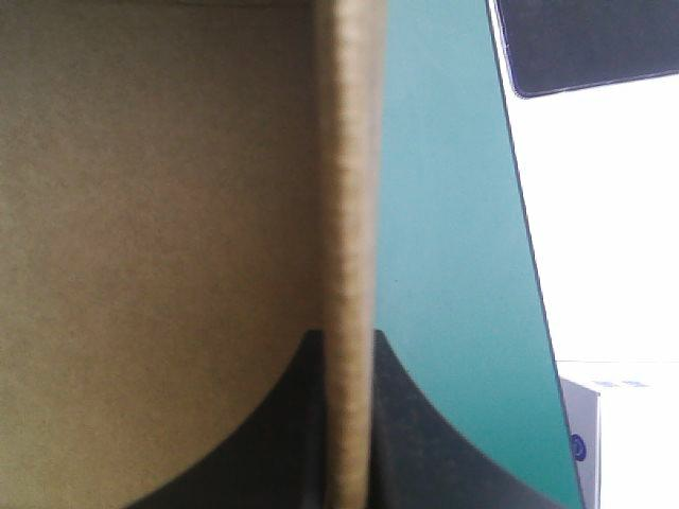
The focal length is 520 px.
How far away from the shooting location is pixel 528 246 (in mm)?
277

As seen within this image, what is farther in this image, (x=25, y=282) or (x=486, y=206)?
(x=486, y=206)

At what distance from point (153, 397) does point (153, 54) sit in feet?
0.360

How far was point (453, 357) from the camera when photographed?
266 millimetres

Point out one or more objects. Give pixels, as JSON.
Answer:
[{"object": "pale floor", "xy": [605, 234]}]

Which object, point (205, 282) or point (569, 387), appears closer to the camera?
point (205, 282)

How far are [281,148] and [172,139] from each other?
3.5cm

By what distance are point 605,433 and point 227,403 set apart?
21.7 cm

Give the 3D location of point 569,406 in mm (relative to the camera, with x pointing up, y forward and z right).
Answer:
(-99, 296, 129)

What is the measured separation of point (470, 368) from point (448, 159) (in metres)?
0.107

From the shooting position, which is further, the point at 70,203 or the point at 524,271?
the point at 524,271

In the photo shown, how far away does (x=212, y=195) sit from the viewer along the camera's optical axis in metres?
0.167

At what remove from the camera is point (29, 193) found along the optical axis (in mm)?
168

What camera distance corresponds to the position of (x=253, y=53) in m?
0.161

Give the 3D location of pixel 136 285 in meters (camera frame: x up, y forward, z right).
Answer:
(-0.018, 0.171, -0.066)

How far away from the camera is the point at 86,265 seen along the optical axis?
0.560ft

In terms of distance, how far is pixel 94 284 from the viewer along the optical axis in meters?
0.171

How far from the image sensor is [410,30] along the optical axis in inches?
10.54
